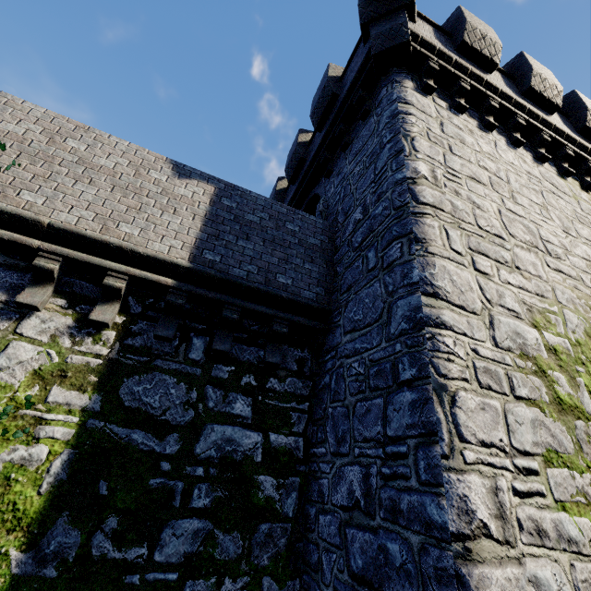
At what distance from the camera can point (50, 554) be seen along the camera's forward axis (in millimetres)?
3605

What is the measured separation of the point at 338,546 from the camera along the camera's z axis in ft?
12.6

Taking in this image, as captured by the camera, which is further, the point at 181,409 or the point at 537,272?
the point at 537,272

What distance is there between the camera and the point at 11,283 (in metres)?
4.69

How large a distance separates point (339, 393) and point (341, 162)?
22.1 feet

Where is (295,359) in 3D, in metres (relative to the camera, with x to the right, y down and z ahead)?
(0.01, 1.30, 6.01)

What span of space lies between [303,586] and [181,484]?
2317mm

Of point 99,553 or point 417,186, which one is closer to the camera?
point 99,553

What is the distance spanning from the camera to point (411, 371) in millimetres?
3590

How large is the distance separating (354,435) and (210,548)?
2597 millimetres

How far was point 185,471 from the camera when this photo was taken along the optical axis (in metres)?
4.48

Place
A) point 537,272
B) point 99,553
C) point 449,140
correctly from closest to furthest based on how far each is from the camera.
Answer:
point 99,553 → point 537,272 → point 449,140

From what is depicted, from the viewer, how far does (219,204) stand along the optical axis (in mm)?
6375

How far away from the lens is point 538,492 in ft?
10.2

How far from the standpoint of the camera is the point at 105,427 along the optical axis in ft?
14.3

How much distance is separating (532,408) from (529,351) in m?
0.87

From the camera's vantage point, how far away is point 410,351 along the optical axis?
3713 millimetres

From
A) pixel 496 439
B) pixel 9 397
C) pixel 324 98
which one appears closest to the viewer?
pixel 496 439

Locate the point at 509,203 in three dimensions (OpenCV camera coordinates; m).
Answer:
(4.43, -1.91, 6.13)

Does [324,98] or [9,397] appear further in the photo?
[324,98]

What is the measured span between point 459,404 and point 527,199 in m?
5.88

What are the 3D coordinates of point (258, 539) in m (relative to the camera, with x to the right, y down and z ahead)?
(-0.56, 3.68, 4.46)

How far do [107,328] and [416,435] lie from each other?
4878 mm
